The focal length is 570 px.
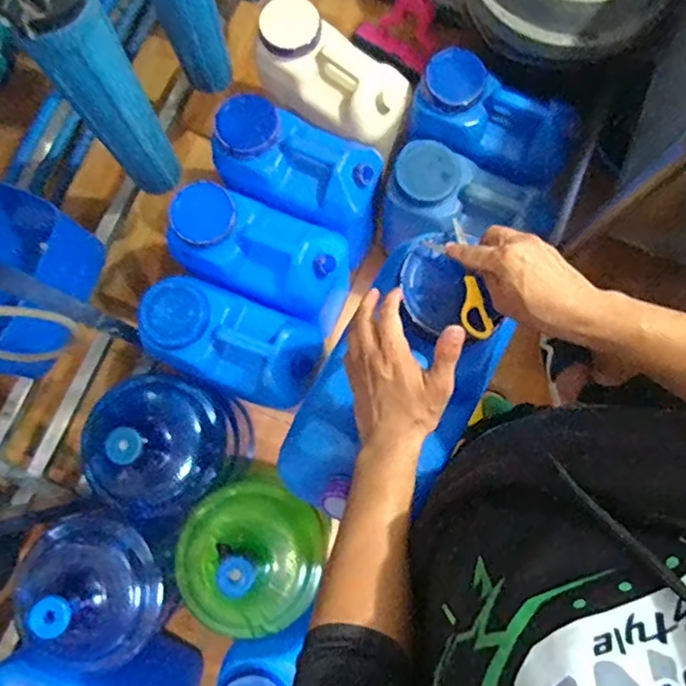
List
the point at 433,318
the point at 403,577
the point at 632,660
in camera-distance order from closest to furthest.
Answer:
the point at 632,660
the point at 403,577
the point at 433,318

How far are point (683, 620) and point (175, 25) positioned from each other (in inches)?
44.14

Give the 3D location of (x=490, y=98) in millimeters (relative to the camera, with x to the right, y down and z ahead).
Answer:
(281, -464, 1059)

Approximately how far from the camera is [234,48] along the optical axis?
4.814ft

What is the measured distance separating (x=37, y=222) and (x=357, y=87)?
66.7 centimetres

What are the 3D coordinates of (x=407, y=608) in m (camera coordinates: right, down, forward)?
(0.046, 0.186, 0.403)

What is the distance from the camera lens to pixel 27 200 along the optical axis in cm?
108.9

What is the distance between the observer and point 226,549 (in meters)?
0.92

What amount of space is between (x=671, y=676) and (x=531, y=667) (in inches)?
1.93

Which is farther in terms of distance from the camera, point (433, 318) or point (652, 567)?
point (433, 318)

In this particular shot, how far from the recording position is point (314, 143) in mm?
1059

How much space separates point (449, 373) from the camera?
490mm

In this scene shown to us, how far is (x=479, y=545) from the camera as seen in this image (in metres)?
0.35

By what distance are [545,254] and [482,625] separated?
318 mm

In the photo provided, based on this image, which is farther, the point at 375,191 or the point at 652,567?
the point at 375,191

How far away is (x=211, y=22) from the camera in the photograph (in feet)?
3.29

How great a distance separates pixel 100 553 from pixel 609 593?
931 mm

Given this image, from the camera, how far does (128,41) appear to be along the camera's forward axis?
4.708 ft

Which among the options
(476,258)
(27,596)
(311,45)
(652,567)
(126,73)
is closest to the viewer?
(652,567)

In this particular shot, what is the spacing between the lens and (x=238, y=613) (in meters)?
0.94

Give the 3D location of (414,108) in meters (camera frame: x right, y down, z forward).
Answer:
(0.139, -0.454, 1.083)

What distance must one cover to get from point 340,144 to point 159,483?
27.89 inches
